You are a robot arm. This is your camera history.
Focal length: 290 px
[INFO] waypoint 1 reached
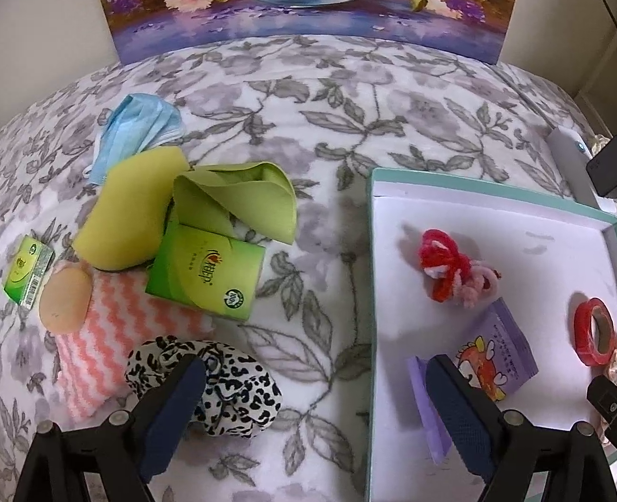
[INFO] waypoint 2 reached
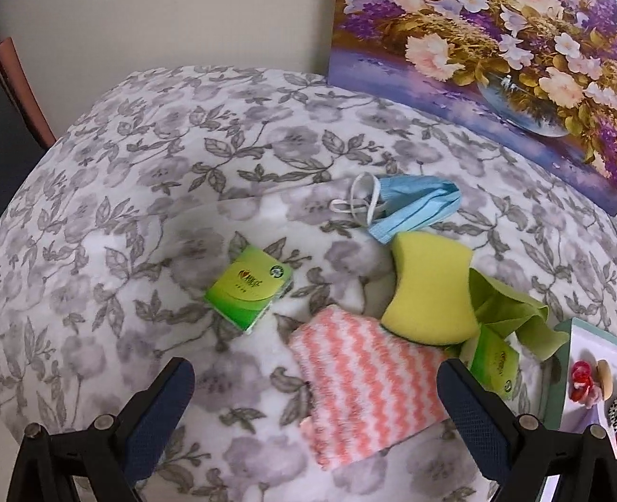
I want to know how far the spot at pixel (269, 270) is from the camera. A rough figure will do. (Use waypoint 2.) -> Approx. 24 cm.
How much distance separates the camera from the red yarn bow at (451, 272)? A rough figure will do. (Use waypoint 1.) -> Approx. 16 cm.
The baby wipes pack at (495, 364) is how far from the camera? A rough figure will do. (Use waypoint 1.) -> Approx. 13 cm.
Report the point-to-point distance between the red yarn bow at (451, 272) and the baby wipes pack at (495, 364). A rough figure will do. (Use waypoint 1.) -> Approx. 6 cm.
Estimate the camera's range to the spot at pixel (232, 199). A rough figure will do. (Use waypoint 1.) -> Approx. 13 cm.
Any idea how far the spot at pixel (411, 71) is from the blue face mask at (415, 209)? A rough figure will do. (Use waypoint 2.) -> Approx. 27 cm.
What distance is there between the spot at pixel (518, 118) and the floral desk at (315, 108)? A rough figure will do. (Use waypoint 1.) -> Approx. 24 cm.
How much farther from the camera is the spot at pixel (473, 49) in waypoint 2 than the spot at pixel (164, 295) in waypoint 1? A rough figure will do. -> 14 cm.
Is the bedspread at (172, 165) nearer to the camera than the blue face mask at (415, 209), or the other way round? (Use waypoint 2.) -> The blue face mask.
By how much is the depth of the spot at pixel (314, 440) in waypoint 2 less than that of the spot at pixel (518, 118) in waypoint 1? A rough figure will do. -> 6 cm.
